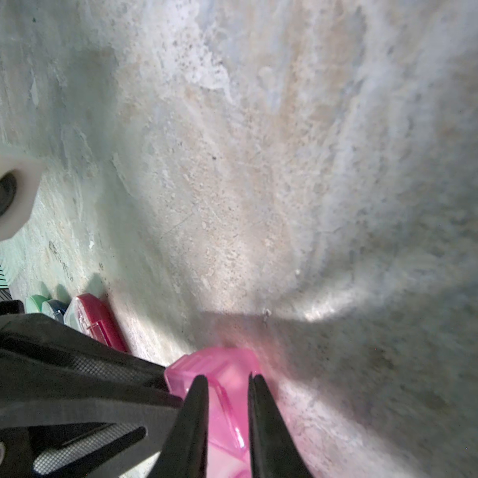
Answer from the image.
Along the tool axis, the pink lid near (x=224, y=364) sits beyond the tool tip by 10 millimeters.
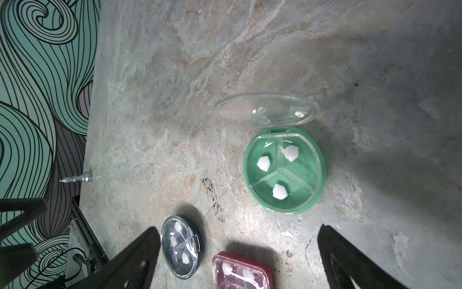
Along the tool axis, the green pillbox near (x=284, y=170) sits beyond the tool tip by 65 millimeters.
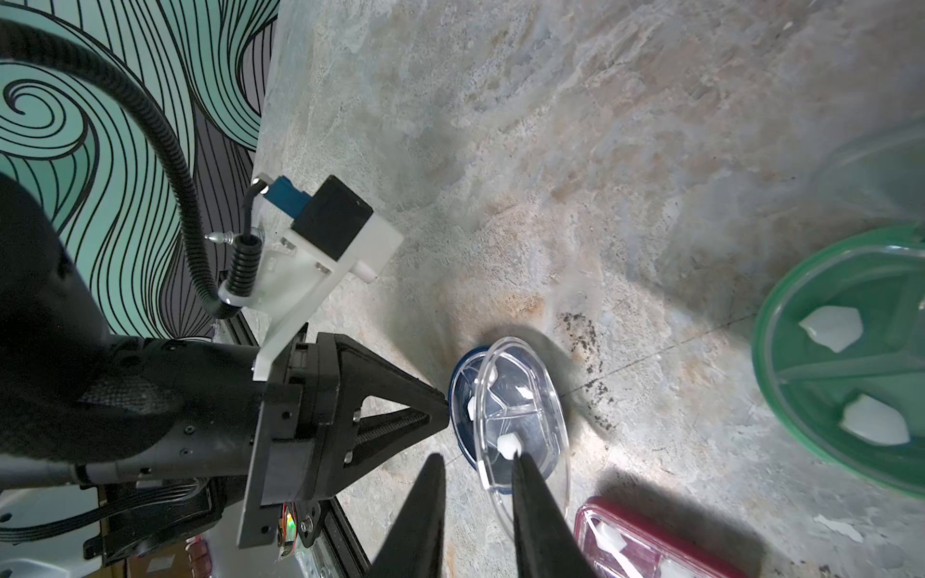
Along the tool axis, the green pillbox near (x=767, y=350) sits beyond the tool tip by 29 millimeters.
